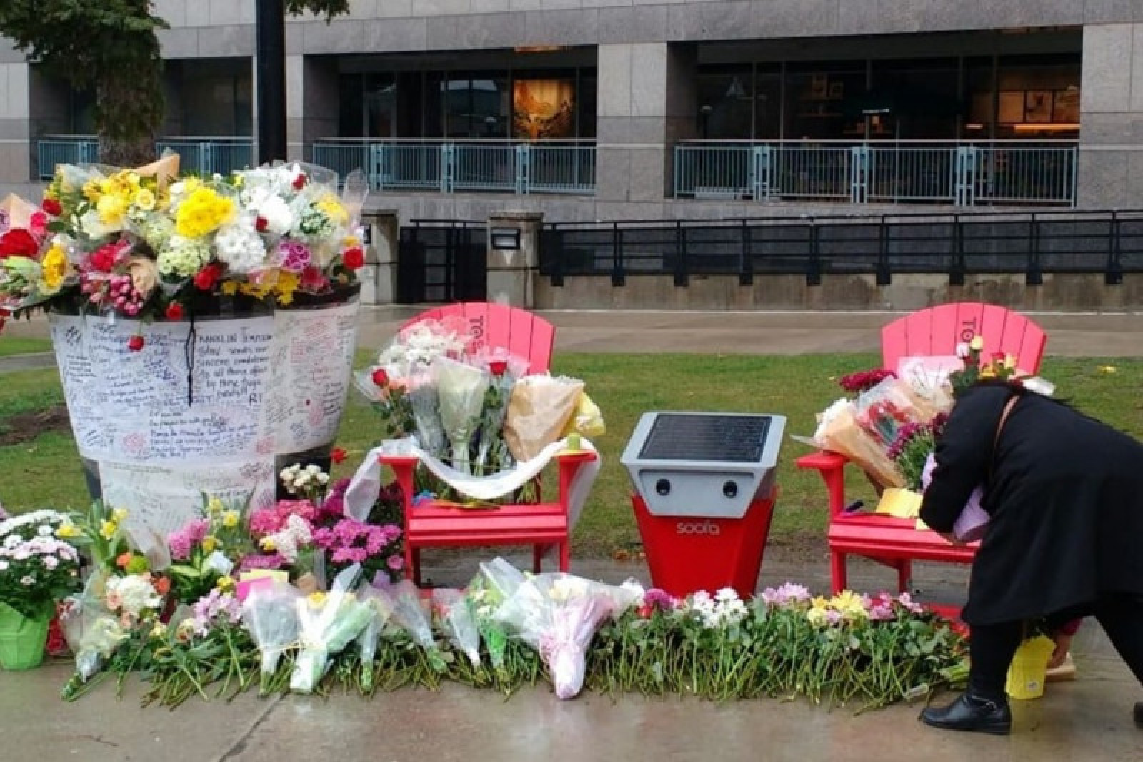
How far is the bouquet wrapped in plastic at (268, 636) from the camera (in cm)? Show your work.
Edge pixels: (270, 579), (266, 680)
True size ≈ 36.0 cm
Size in the image = sqrt((270 - 266)^2 + (680 - 579)^2) = 101 px
Focal length ≈ 1510 px
Distance = focal length * true size / size in the image = 1510 * 36.0 / 101 = 538.2 cm
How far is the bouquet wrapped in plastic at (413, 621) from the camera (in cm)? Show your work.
Edge pixels: (405, 580), (439, 674)
True size ≈ 36.7 cm
Size in the image = sqrt((439 - 405)^2 + (674 - 580)^2) = 100 px
Distance = focal length * true size / size in the image = 1510 * 36.7 / 100 = 554.2 cm
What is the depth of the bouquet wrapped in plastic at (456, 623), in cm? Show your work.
Edge pixels: (441, 588), (477, 667)
True size ≈ 31.1 cm
Size in the image = sqrt((477 - 441)^2 + (667 - 588)^2) = 87 px
Distance = focal length * true size / size in the image = 1510 * 31.1 / 87 = 539.8 cm
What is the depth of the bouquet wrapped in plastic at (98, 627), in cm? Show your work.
Edge pixels: (97, 570), (82, 683)
True size ≈ 41.4 cm
Size in the image = sqrt((97 - 82)^2 + (683 - 570)^2) = 114 px
Distance = focal length * true size / size in the image = 1510 * 41.4 / 114 = 548.4 cm
